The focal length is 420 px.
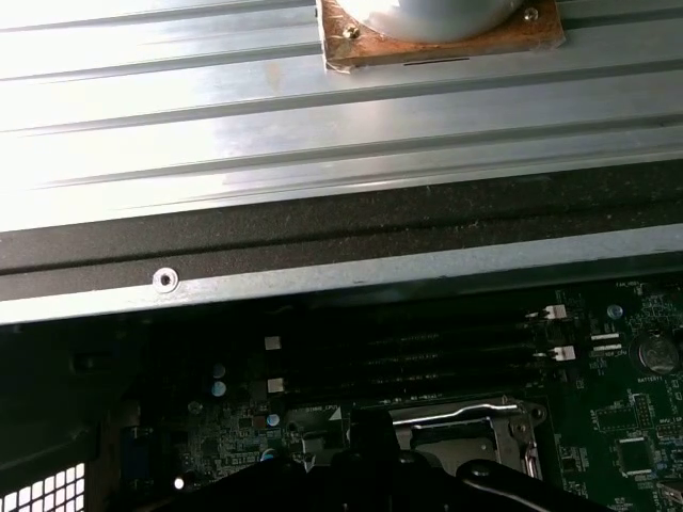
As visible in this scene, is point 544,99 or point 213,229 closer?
point 213,229

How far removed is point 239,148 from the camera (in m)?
0.27

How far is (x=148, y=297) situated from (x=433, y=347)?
0.17 metres

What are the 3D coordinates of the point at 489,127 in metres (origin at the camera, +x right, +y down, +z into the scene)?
(0.095, -0.087, 0.272)

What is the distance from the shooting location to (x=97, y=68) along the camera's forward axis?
0.29 meters

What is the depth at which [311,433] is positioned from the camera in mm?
215

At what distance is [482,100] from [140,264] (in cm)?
25.7

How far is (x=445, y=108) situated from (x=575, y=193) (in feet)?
0.70

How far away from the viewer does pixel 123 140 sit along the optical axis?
0.28 m

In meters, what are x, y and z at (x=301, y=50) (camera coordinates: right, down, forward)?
(-0.028, -0.143, 0.285)

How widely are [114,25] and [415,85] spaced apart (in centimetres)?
21.6

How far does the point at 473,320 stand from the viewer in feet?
0.74

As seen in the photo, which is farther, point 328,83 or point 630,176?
point 328,83

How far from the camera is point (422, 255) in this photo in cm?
8.2

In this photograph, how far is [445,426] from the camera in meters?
0.21

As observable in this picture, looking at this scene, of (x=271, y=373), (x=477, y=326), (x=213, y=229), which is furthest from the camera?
(x=477, y=326)

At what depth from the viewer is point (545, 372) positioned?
218mm

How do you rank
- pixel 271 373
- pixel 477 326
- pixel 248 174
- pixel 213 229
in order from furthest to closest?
pixel 248 174 → pixel 477 326 → pixel 271 373 → pixel 213 229

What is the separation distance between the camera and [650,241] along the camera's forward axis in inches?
3.25

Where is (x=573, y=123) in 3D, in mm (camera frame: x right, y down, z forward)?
(150, -89, 271)

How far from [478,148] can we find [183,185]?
0.623ft

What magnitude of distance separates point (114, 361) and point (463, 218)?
14.4 cm

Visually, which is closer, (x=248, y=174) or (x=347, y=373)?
(x=347, y=373)
